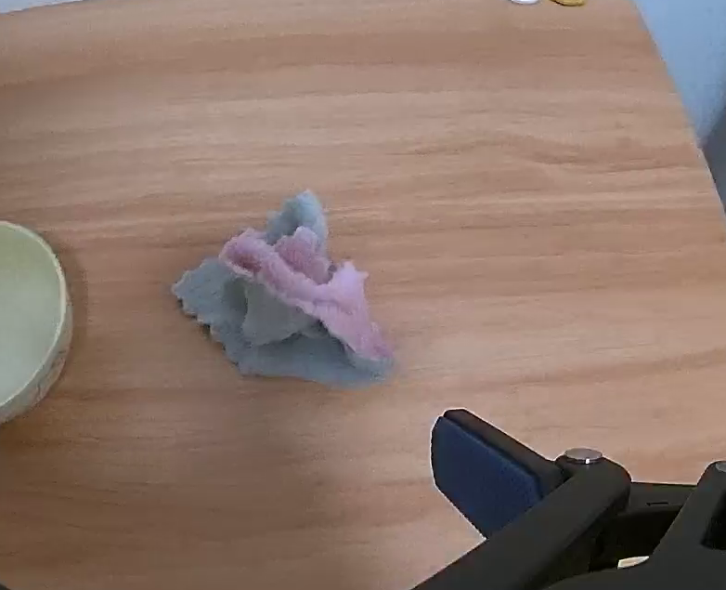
depth to point (31, 212): 42 centimeters.
point (680, 9) vs point (31, 388) nearer: Point (31, 388).
estimated depth of point (290, 397): 37 centimeters.
dist point (31, 388) to point (31, 212): 16 centimeters.
point (88, 477) observed depth: 34 centimeters.
point (606, 9) distance to camera: 51 centimeters.
range to point (584, 34): 50 centimeters.
